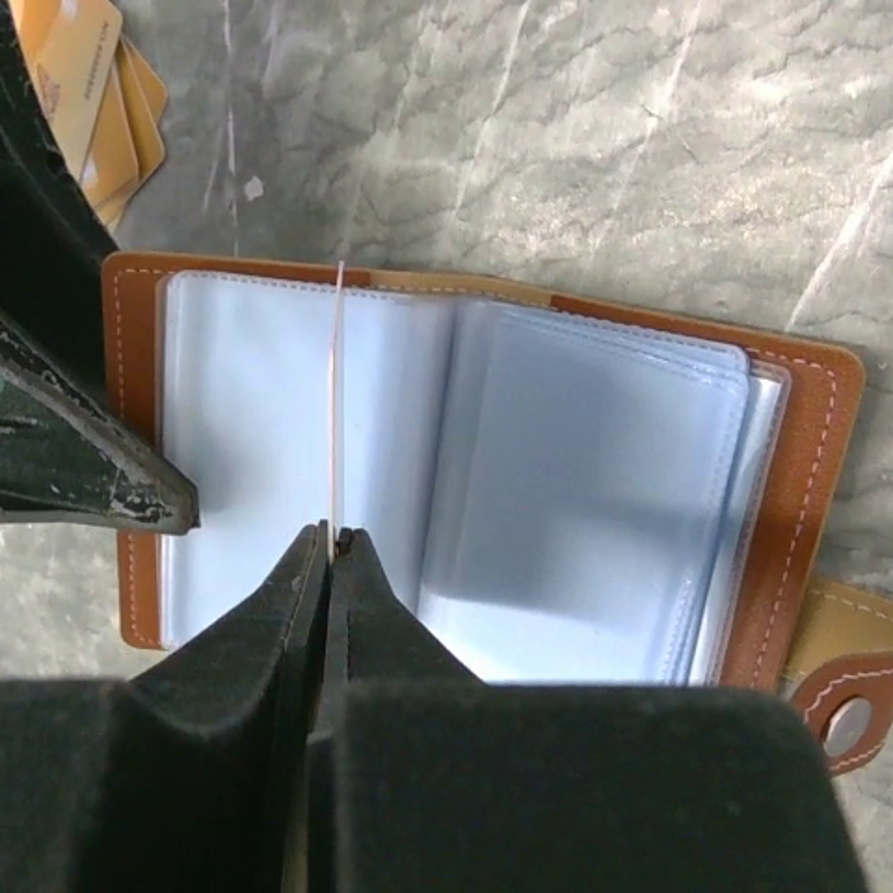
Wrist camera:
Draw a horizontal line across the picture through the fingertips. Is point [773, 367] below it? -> No.
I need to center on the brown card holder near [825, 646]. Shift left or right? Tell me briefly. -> Right for the brown card holder.
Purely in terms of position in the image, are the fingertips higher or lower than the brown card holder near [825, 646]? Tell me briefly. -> The fingertips are higher in the image.
